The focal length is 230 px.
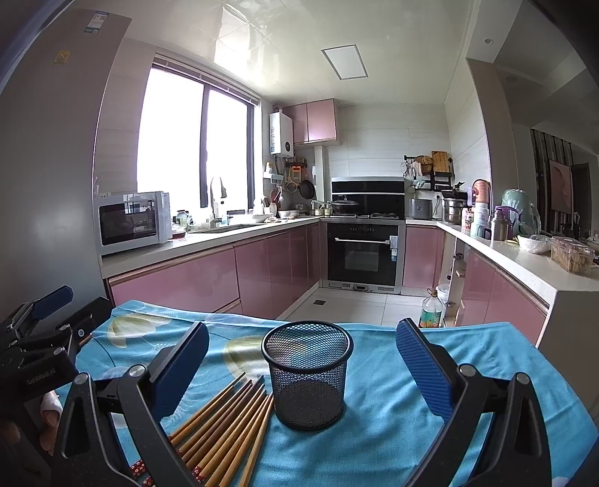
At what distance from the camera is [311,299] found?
2340 millimetres

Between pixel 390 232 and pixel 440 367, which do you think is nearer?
pixel 440 367

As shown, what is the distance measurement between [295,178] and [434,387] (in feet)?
9.839

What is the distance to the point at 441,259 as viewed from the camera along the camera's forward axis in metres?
2.021

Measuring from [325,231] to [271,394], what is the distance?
2.296 meters

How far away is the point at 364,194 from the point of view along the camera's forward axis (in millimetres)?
2609

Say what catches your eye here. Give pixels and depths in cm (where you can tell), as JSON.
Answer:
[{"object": "empty mesh cup", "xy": [307, 374]}, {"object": "blue floral tablecloth", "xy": [411, 412], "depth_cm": 20.3}]

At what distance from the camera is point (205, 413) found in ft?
0.693

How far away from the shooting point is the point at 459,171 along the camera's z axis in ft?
6.342

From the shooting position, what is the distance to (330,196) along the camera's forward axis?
2.889 metres

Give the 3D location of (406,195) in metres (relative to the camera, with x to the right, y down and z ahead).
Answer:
(1.267, -0.767, 2.489)

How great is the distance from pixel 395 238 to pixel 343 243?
560mm

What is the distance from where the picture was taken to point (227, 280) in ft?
3.932

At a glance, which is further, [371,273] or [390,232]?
[371,273]

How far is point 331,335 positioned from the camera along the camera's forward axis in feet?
0.784

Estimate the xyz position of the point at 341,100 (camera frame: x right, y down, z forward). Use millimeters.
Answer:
(516, -2001, 2362)

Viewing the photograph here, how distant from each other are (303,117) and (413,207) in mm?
1754

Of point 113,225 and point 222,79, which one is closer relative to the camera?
point 113,225
